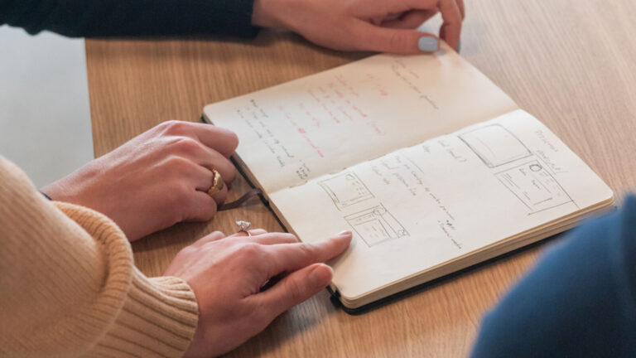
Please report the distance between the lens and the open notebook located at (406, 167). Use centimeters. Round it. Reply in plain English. The range from the camera to the open notebook located at (406, 167) is 76 cm.
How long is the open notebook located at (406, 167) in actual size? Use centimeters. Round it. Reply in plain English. The object referred to as the open notebook located at (406, 167) is roughly 30 cm long.
